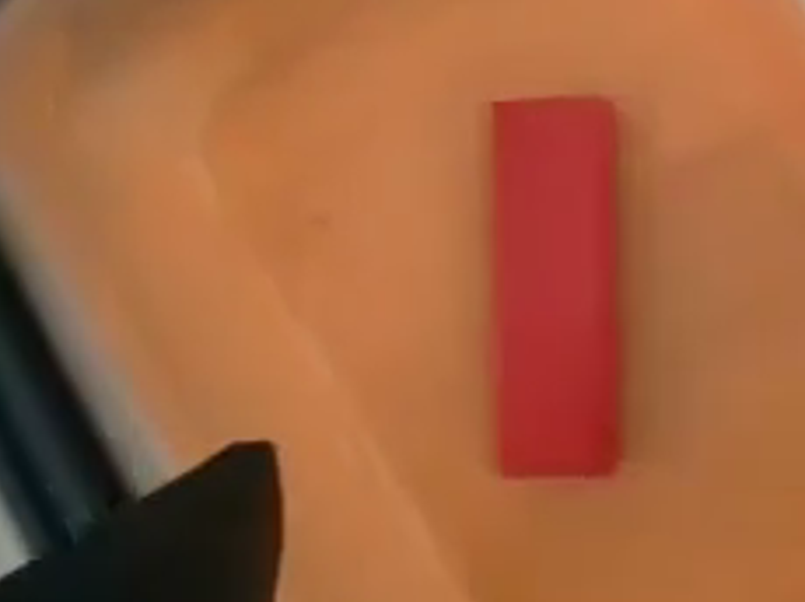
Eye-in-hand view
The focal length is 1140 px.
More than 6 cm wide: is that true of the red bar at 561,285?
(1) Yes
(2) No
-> (2)
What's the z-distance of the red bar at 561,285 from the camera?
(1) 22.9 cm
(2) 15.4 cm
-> (1)
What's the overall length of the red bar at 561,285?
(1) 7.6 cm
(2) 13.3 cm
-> (1)
